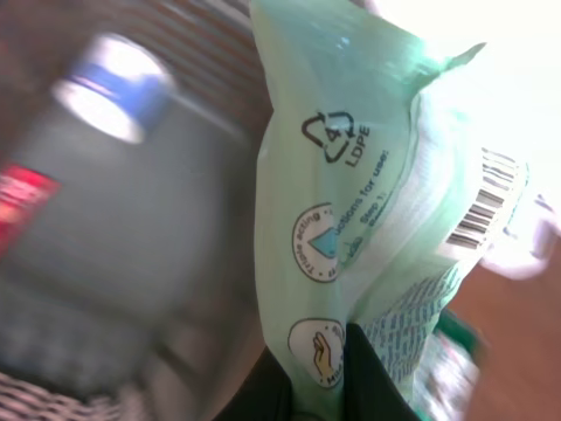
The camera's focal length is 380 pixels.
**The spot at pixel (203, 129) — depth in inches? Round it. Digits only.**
20

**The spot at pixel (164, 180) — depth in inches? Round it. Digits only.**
19

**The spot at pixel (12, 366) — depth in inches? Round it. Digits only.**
15

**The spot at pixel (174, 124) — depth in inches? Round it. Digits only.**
20

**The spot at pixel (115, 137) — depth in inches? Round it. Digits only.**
19

